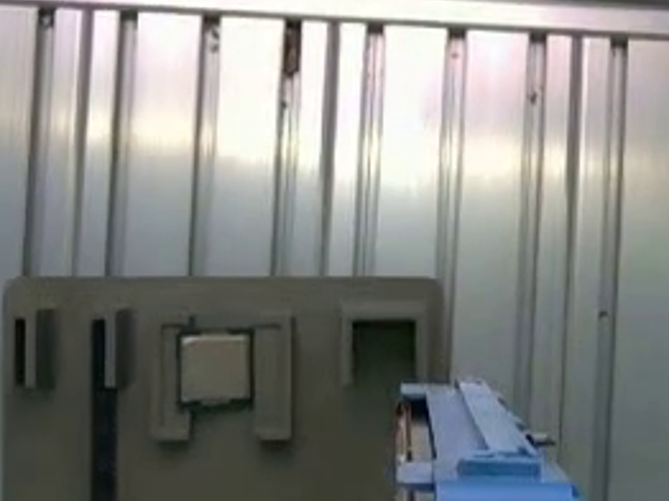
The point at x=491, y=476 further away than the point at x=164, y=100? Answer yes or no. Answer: no
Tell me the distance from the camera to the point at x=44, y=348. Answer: 48.2 cm
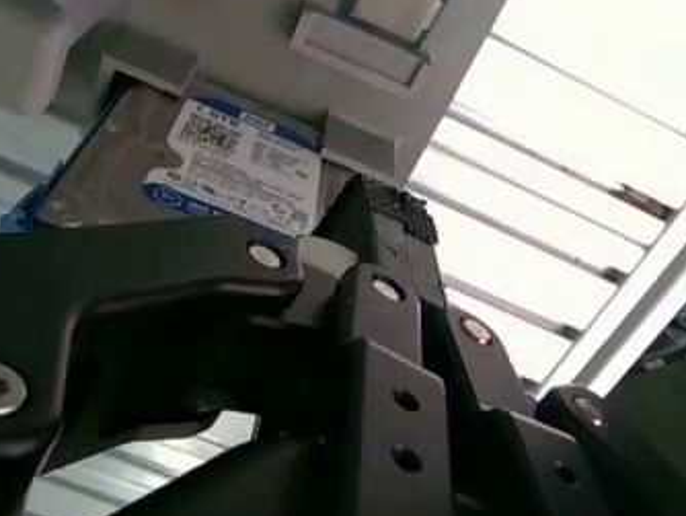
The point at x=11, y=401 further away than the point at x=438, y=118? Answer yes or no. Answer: no
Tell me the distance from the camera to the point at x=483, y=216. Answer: 40.2 cm
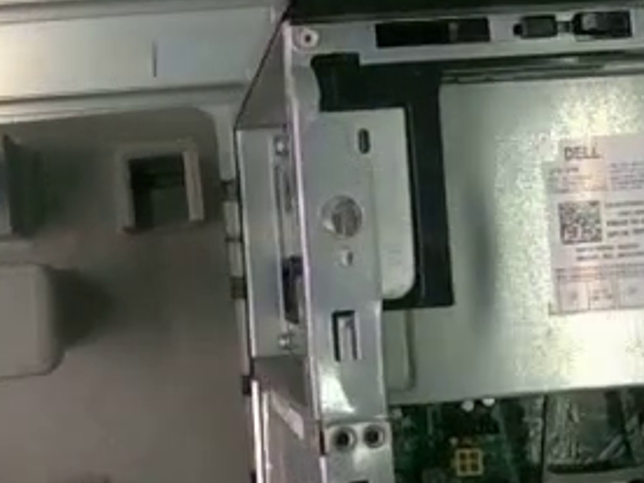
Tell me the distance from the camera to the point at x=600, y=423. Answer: 38.0 cm
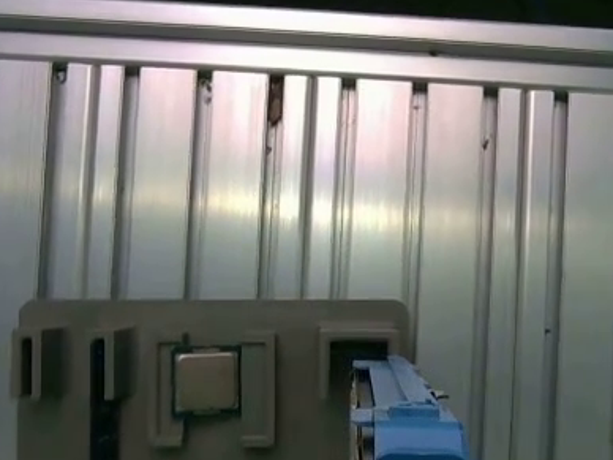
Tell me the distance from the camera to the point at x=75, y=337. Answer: 34.0 cm
